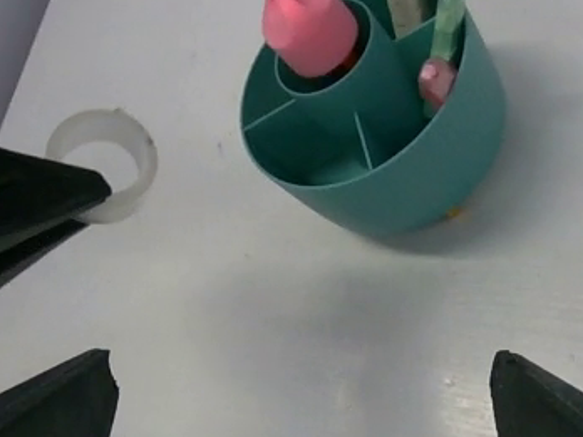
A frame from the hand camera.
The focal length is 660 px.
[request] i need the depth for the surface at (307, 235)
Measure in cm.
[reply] 47.3
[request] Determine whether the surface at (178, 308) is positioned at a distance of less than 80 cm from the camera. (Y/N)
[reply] Y
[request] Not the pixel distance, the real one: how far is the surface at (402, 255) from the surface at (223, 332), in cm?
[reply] 14.9
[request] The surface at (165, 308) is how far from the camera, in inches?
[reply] 20.7
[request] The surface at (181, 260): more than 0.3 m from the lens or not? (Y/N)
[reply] Y
